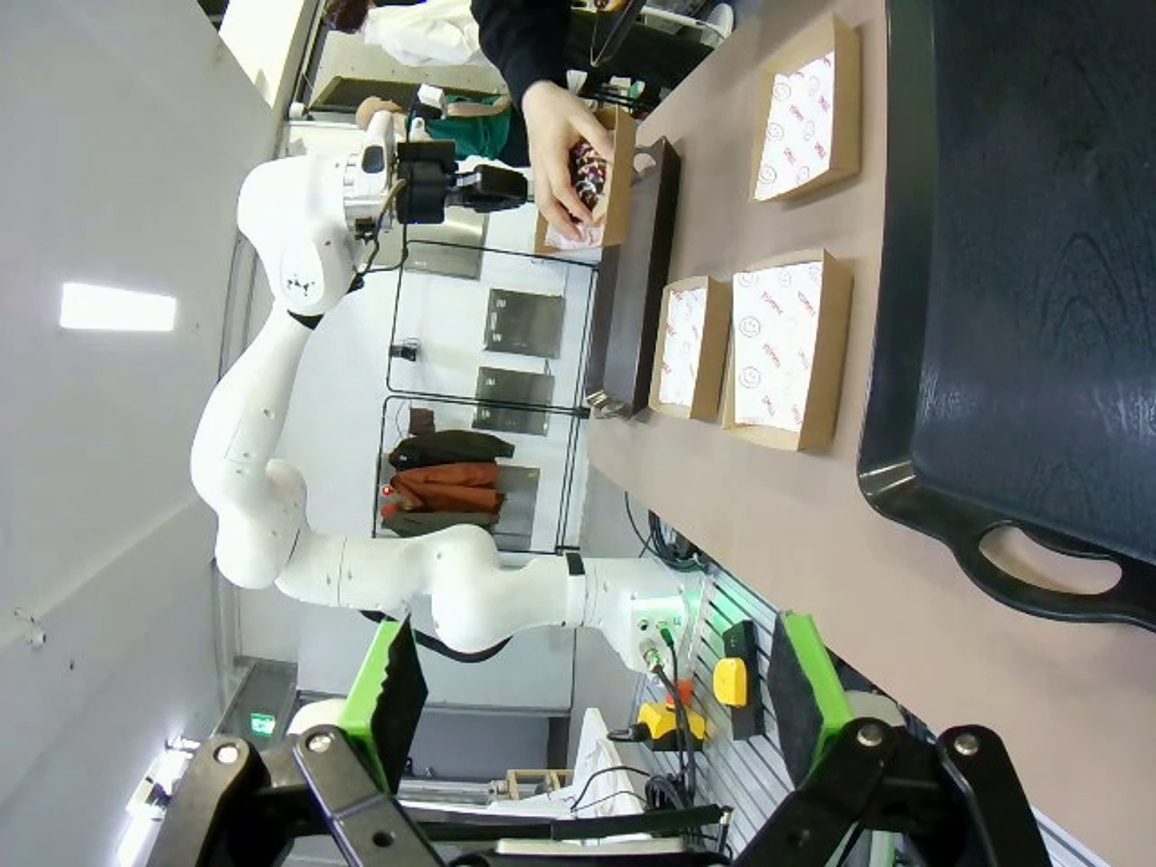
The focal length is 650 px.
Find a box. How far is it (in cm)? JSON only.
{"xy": [692, 329], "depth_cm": 66.3}
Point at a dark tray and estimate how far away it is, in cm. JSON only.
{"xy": [1014, 401], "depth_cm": 27.5}
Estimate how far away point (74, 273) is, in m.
1.876
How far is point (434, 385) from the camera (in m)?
4.291
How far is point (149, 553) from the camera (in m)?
2.821
